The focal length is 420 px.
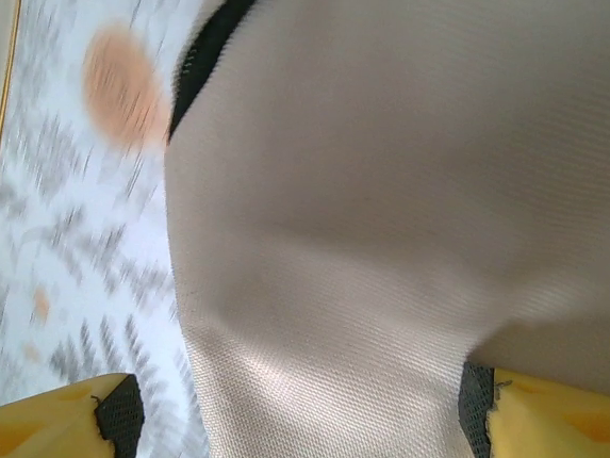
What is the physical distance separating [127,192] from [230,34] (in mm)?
74

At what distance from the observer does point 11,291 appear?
225 mm

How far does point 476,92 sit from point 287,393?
0.081 metres

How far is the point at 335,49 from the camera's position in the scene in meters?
0.092

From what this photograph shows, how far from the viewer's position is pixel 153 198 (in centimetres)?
14.8

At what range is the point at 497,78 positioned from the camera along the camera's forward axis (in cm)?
7.9

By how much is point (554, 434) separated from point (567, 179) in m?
0.044

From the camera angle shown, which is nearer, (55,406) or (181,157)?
(55,406)

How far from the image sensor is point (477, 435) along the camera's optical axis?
8.6 centimetres

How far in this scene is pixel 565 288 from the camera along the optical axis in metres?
0.079

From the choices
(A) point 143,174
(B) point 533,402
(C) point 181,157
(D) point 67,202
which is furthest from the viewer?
(D) point 67,202

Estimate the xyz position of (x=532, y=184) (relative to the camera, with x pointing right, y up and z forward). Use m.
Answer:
(0.043, 0.008, 0.079)

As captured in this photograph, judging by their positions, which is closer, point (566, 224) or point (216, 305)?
point (566, 224)

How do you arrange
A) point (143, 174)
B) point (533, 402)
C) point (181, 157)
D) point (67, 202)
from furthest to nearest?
point (67, 202), point (143, 174), point (181, 157), point (533, 402)

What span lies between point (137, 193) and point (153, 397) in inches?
3.56

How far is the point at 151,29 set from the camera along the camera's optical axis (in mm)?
130

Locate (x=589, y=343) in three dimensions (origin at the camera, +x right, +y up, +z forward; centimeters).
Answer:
(5.4, -2.2, 7.9)

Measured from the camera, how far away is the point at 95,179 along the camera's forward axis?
0.163 meters

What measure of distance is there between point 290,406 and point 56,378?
0.179 m

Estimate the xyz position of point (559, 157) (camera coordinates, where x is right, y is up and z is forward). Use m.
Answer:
(0.047, 0.013, 0.077)

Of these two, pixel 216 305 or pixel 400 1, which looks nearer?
pixel 400 1

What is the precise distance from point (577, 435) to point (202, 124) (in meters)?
0.106

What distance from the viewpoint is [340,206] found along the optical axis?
9.6 centimetres
